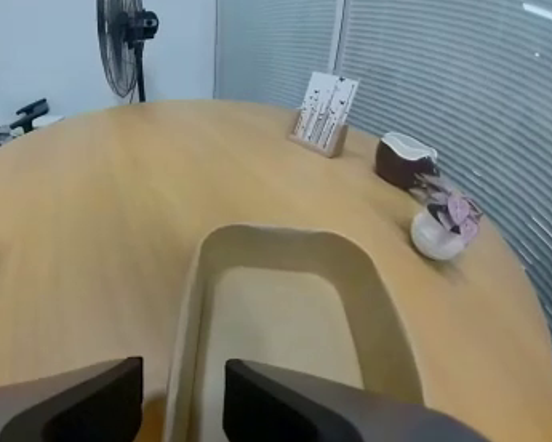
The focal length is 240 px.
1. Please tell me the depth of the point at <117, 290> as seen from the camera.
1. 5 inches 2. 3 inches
1
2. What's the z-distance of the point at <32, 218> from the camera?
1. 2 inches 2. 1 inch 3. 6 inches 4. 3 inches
3
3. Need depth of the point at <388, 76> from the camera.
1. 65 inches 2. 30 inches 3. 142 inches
2
